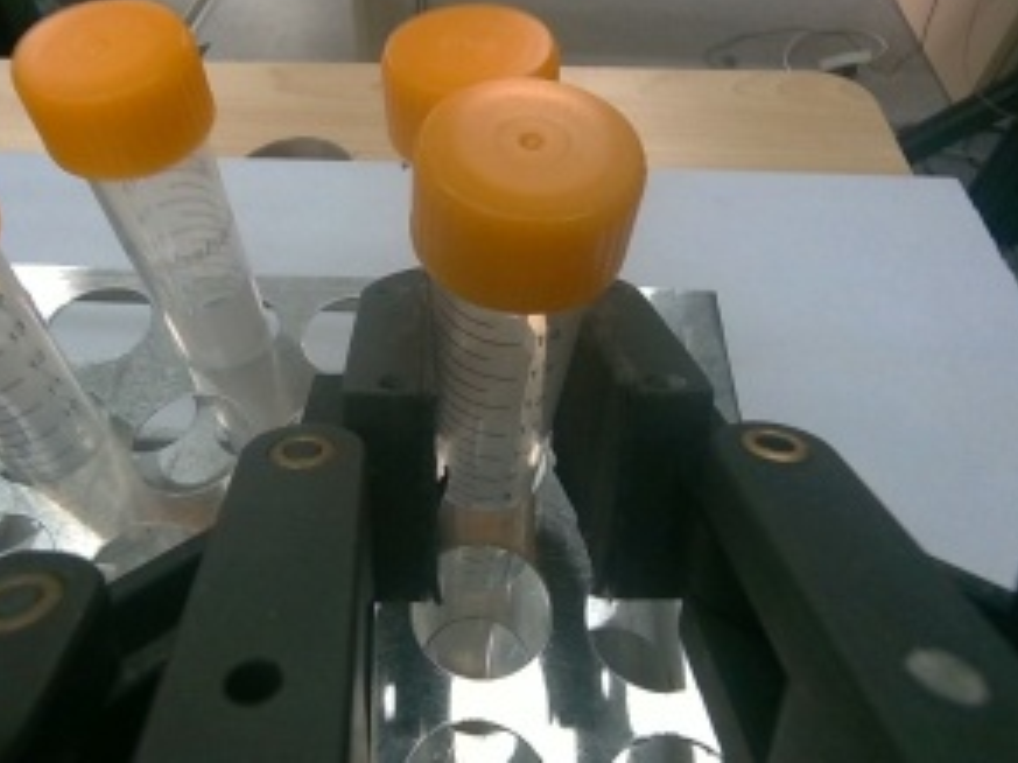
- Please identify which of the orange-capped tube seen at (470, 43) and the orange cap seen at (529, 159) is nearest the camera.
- The orange cap.
